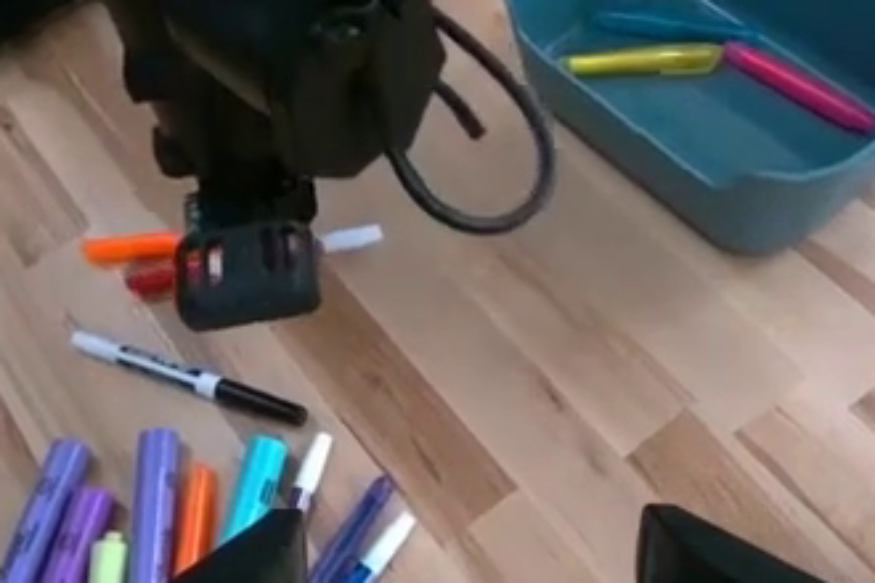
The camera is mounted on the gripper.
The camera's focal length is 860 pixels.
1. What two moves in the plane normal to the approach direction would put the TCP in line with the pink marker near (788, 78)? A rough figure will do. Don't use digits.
Nineteen centimetres right / five centimetres up
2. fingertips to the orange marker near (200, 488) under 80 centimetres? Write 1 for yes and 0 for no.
1
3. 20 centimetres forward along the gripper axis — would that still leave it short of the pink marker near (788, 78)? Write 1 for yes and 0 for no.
1
